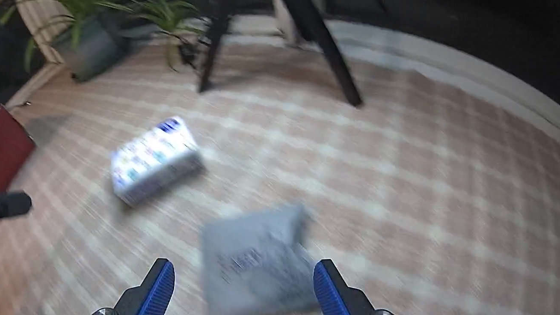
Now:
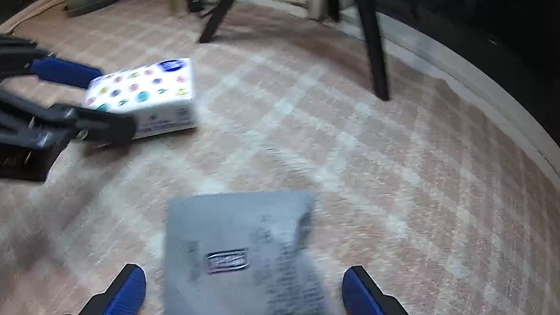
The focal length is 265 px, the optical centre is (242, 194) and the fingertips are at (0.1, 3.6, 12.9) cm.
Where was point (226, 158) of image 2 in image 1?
[234, 186]
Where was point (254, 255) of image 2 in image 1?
[262, 254]
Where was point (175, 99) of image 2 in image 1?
[183, 152]
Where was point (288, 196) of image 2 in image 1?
[280, 208]
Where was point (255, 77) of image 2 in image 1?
[247, 115]
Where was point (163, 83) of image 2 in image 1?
[169, 142]
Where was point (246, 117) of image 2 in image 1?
[244, 151]
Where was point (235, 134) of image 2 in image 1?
[238, 166]
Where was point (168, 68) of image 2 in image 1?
[168, 128]
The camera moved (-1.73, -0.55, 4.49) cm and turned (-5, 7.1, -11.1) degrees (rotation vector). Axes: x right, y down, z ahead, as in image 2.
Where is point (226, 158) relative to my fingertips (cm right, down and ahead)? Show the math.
In image 1: (234, 186)
Lens distortion: small
Without the rotation = (234, 186) rotated by (5, -7.1, 11.1) degrees = (205, 158)
Disparity in x = 205 - 226 = -21 px
Pixels from centre = 205 - 242 = -37 px
Depth = (focal length × move right - pixels from centre × move ahead) / disparity = (265 × (-1.73) - (-37) × 4.49) / (-21) = (-458.45 - (-166.13)) / (-21) = -292.32 / (-21) = 13.9 cm
Right of the camera = (x - centre x) × depth / focal length = (226 - 242) × 13.9 / 265 = -0.8 cm
Down from the camera = (y - centre y) × depth / focal length = (158 - 194) × 13.9 / 265 = -1.9 cm
Offset = (right, down, depth) - fingertips = (-0.8, -1.9, 13.9) - (0.1, 3.6, 12.9) = (-0.9, -5.5, 1.0) cm
Would the fingertips close on that exact spot? no
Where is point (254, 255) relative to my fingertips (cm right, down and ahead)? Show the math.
In image 1: (262, 254)
Lens distortion: small
Without the rotation = (262, 254) rotated by (5, -7.1, 11.1) degrees = (220, 230)
Disparity in x = 220 - 254 = -34 px
Pixels from centre = 220 - 242 = -22 px
Depth = (focal length × move right - pixels from centre × move ahead) / disparity = (265 × (-1.73) - (-22) × 4.49) / (-34) = (-458.45 - (-98.78)) / (-34) = -359.67 / (-34) = 10.6 cm
Right of the camera = (x - centre x) × depth / focal length = (254 - 242) × 10.6 / 265 = 0.5 cm
Down from the camera = (y - centre y) × depth / focal length = (255 - 194) × 10.6 / 265 = 2.4 cm
Offset = (right, down, depth) - fingertips = (0.5, 2.4, 10.6) - (0.1, 3.6, 12.9) = (0.4, -1.2, -2.3) cm
Would the fingertips close on that exact spot? maybe
